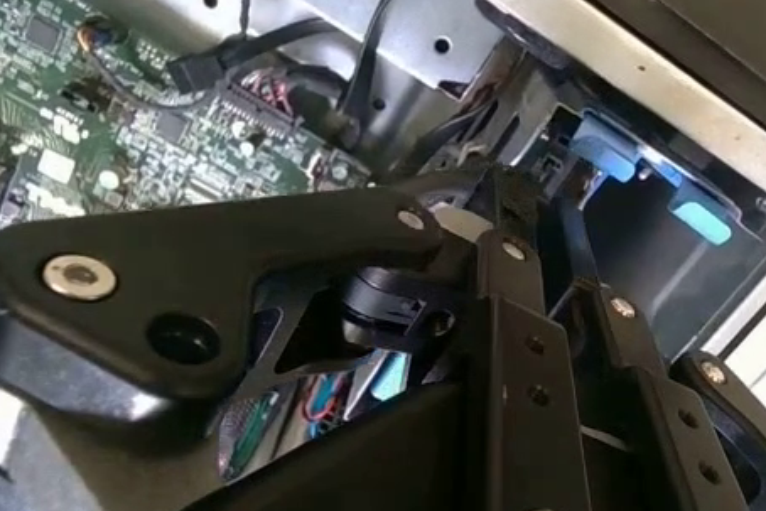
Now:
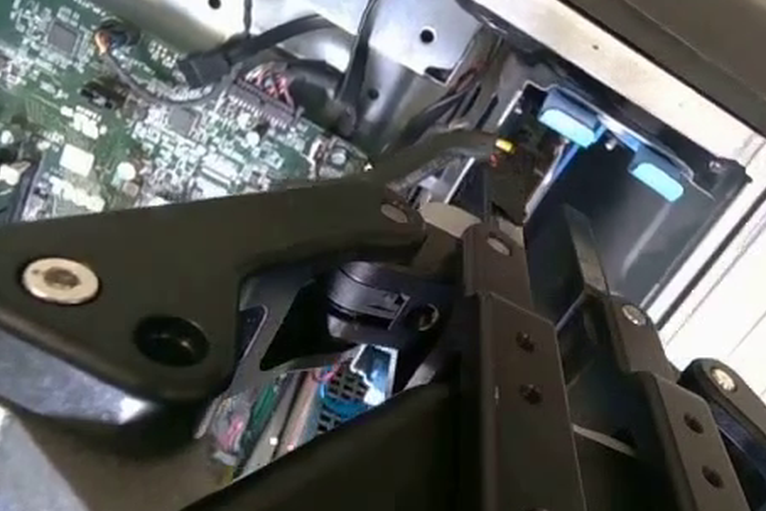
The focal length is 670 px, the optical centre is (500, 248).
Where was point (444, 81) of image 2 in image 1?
[459, 96]
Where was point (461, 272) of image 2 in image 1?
moved
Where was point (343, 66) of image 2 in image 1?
[348, 74]
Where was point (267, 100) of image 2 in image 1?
[264, 108]
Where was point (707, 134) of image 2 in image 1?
[765, 172]
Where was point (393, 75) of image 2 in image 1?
[403, 86]
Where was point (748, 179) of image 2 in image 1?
out of view
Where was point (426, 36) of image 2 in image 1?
[440, 45]
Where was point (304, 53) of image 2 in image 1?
[306, 58]
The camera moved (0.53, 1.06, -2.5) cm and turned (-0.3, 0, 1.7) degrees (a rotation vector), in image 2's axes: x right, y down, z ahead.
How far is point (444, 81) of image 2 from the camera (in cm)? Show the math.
Same point in image 1: (459, 96)
Lens distortion: small
Corrected for the turn = (459, 96) rotated by (0.3, 0, -1.7) degrees = (454, 94)
Disparity in y = 94 - 81 = 13 px
Pixels from centre = 94 - 248 = -154 px
Depth = (focal length · move down - pixels from centre · move ahead) / disparity = (670 · 1.06 - (-154) · (-2.5)) / 13 = (710.2 - 385) / 13 = 325.2 / 13 = 25.0 cm
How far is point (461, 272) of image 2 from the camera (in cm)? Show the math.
Same point in image 1: it moved, so can't triangulate
Depth by eye ≈ 11.0 cm
